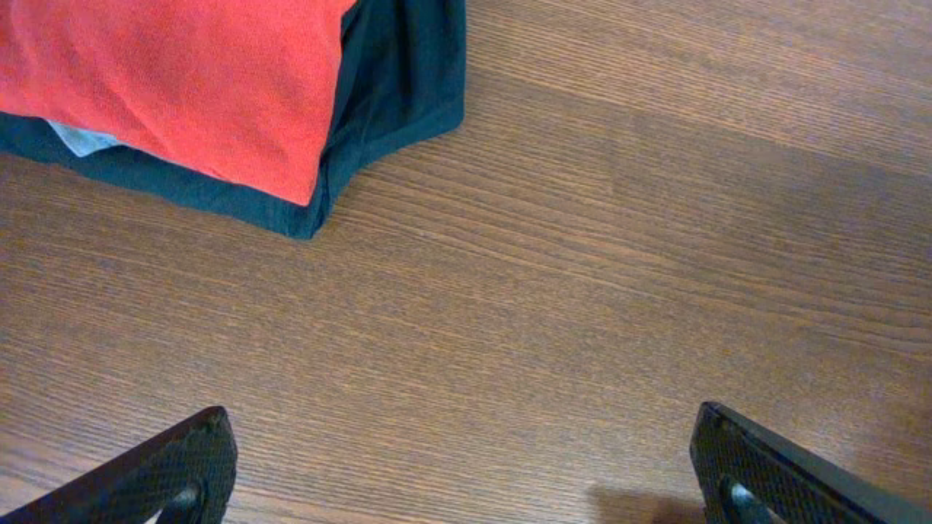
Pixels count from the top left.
### gripper has to go left to reach the red garment @ (198, 77)? Reply YES or NO.
YES

### The dark garment @ (402, 66), relative to the gripper: left side or right side? Reply in plain English.
I'd say left.

### From where this photo was taken, how far away is the dark garment @ (402, 66)? Roughly is fine. Reply in plain English.
Around 25 cm.

### How far is the red garment @ (198, 77) in front of your fingers, counting only the gripper's forward direction? Roughly is fine. Reply in plain English.
About 10 cm.

